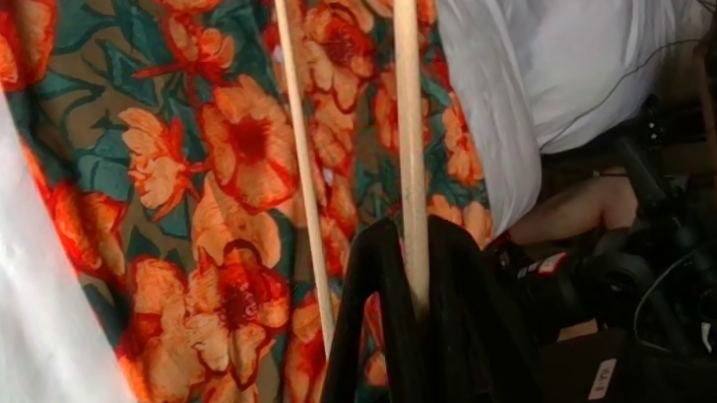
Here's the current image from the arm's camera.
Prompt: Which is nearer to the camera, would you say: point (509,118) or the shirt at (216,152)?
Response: the shirt at (216,152)

